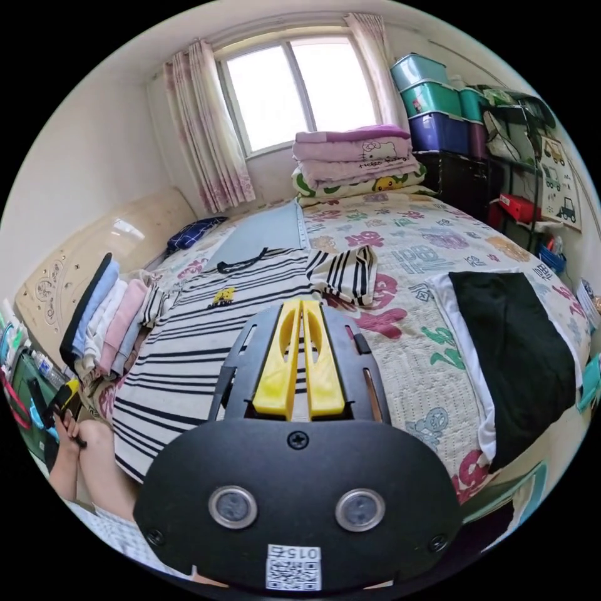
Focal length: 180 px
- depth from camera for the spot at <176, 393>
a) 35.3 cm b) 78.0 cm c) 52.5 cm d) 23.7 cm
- a
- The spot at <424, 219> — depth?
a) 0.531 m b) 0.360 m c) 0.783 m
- c
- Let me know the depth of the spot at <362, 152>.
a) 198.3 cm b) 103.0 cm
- b
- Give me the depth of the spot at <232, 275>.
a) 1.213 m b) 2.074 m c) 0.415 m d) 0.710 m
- d
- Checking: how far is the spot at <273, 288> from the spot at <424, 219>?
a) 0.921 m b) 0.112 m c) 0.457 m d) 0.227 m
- a
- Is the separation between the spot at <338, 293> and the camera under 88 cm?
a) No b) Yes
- b
